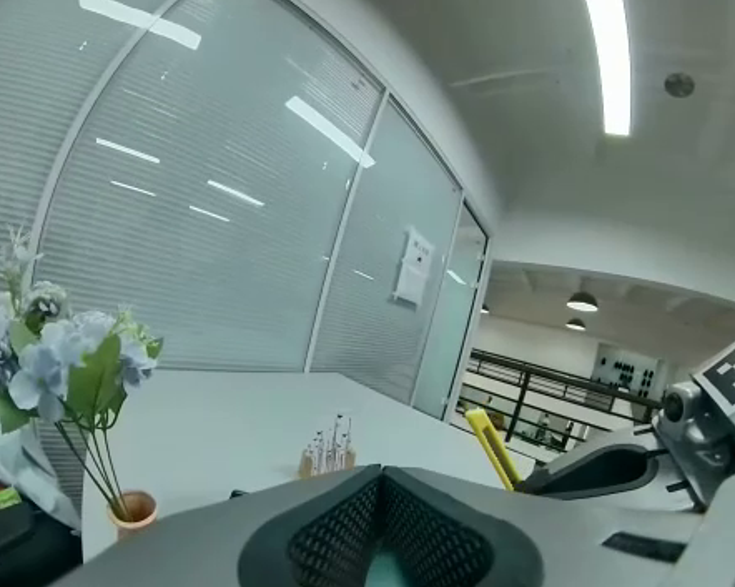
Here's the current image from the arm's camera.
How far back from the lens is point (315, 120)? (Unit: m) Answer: 1.08 m
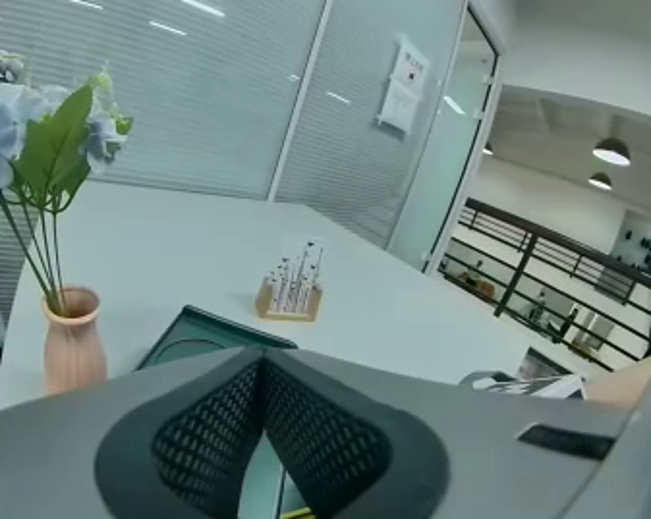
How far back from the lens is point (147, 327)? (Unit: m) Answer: 0.36 m
